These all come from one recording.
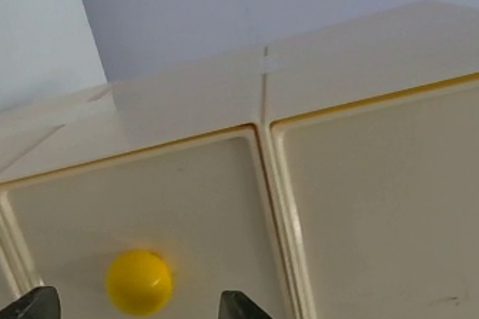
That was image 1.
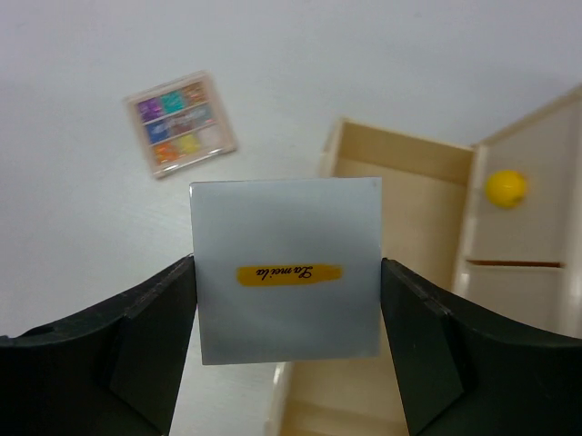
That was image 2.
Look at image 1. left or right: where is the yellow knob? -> Left
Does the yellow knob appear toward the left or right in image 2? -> Right
